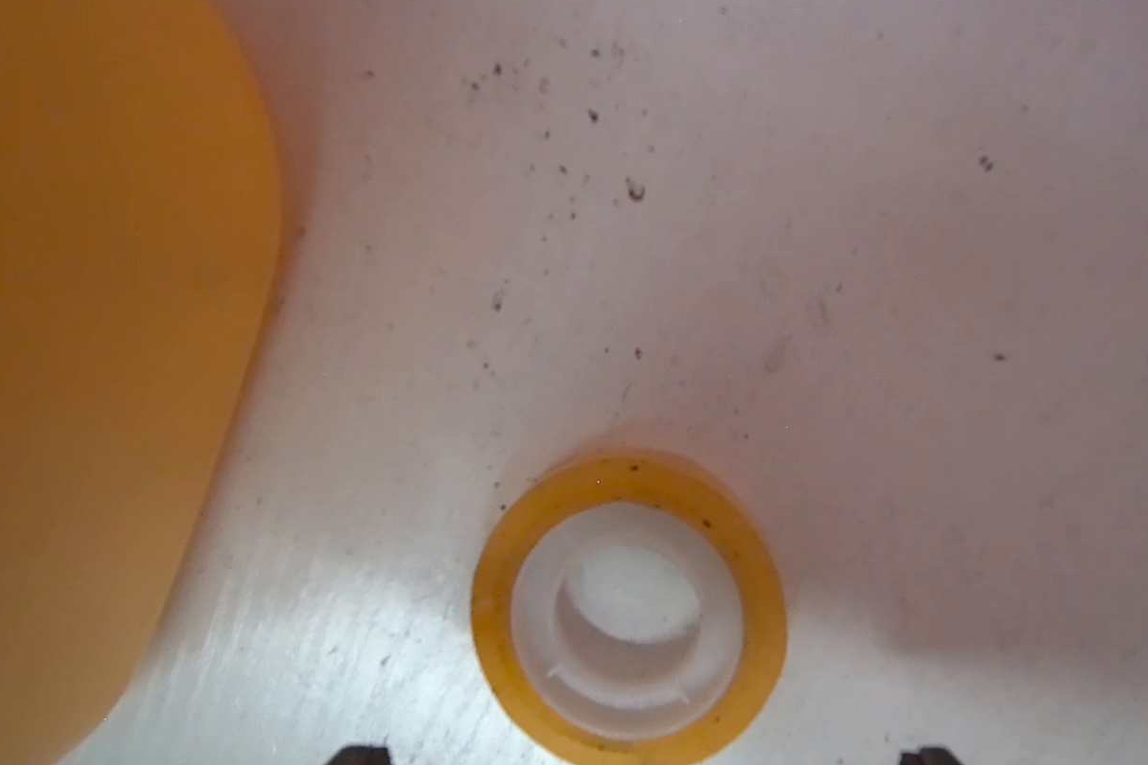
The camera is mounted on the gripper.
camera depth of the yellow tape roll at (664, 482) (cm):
10.8
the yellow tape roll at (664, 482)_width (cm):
5.4
